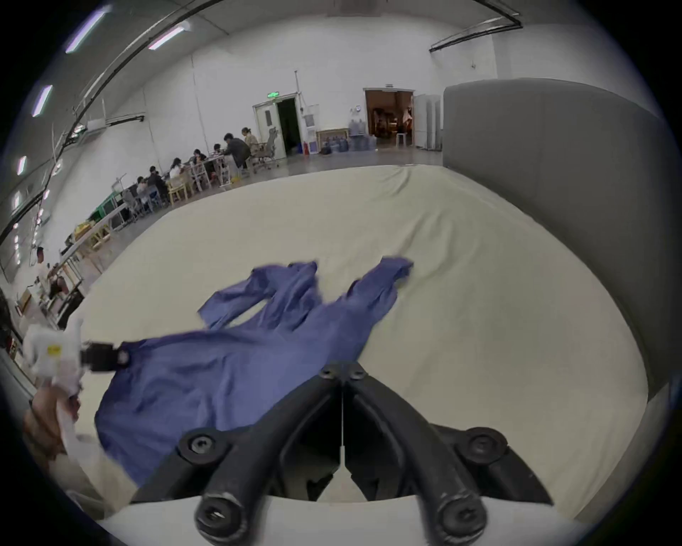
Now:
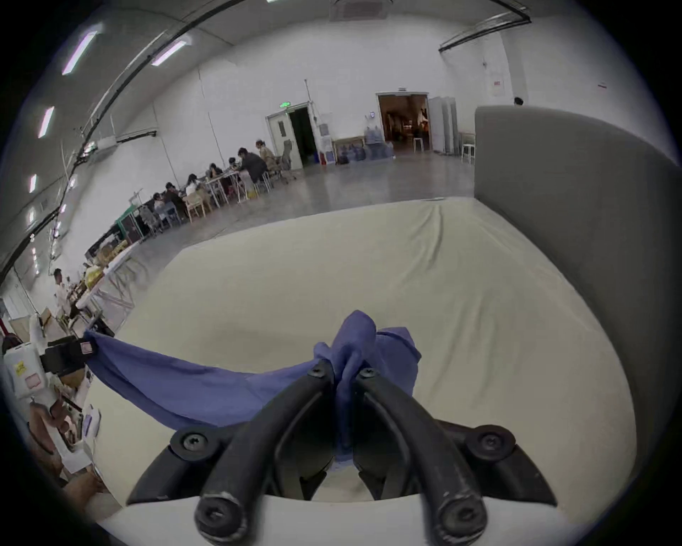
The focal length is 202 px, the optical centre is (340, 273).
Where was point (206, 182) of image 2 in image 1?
[190, 166]
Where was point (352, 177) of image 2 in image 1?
[333, 165]
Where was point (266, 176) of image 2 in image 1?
[250, 163]
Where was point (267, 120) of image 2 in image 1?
[254, 109]
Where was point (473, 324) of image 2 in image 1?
[433, 226]
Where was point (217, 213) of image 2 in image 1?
[199, 196]
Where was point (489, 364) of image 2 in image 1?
[452, 249]
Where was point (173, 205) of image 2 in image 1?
[156, 188]
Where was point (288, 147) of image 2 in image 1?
[273, 134]
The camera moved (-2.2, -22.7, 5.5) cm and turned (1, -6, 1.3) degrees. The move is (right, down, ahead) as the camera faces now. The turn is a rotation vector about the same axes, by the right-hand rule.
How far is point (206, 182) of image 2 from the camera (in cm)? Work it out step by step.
In image 1: (190, 166)
Lens distortion: too large to triangulate
Depth by eye ≈ 407.3 cm
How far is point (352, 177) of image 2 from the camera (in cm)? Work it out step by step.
In image 1: (333, 165)
Lens distortion: too large to triangulate
Depth by eye ≈ 390.7 cm
